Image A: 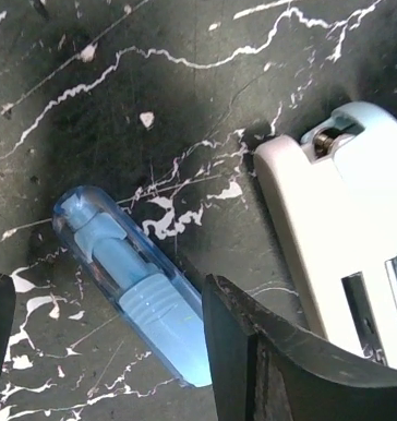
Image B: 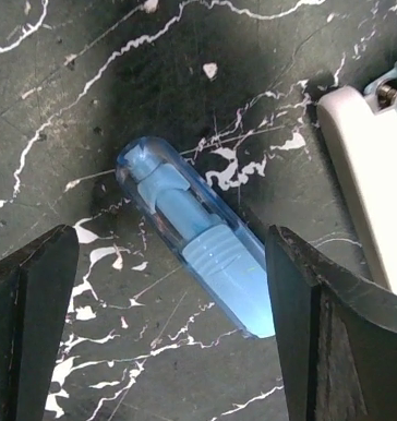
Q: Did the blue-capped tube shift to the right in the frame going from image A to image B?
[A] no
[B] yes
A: [B] yes
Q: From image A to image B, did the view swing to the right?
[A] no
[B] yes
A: [A] no
